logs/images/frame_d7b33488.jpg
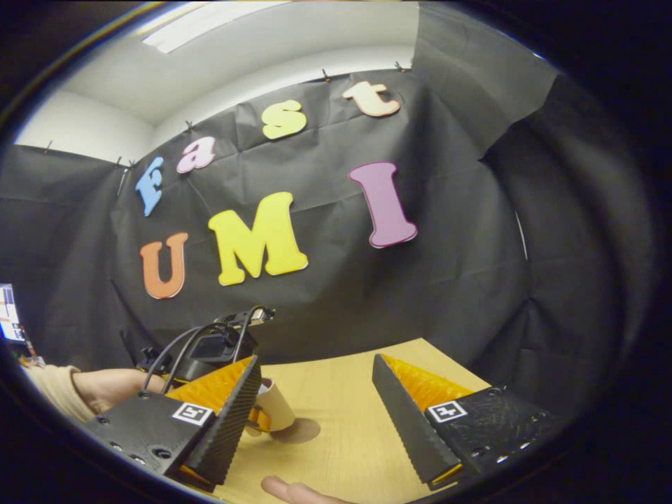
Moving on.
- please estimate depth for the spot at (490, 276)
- 563 millimetres
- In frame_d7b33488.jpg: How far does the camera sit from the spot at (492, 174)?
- 564 millimetres
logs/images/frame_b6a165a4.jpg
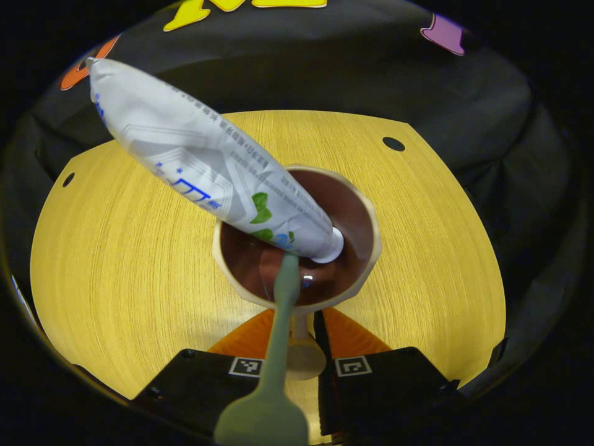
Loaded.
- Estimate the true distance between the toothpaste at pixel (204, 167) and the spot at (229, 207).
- 20 millimetres
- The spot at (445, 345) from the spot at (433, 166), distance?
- 495 millimetres
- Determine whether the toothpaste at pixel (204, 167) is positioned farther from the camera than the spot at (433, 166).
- no
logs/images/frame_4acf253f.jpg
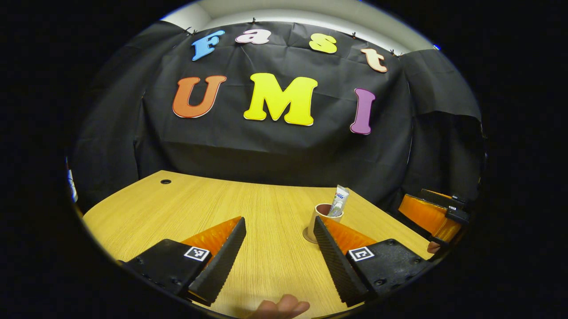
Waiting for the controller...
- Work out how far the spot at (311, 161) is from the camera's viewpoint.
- 678 millimetres
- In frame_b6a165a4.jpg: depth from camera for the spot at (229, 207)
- 72 millimetres
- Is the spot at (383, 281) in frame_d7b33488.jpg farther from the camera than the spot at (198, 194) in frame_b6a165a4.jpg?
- yes
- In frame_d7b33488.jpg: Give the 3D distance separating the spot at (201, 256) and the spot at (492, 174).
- 1093 millimetres
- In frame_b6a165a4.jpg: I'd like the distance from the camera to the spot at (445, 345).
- 201 millimetres
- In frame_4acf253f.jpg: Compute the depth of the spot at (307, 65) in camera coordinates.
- 581 millimetres
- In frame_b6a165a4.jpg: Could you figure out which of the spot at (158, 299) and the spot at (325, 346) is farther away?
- the spot at (158, 299)
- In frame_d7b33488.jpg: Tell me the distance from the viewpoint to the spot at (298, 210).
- 734 millimetres
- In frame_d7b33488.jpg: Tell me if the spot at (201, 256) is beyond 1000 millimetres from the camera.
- no
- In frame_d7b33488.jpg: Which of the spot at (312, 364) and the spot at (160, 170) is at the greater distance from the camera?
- the spot at (160, 170)
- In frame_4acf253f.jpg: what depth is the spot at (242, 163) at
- 629 millimetres
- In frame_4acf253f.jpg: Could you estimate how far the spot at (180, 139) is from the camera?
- 558 millimetres
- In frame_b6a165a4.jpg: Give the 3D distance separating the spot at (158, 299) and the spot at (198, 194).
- 269 millimetres
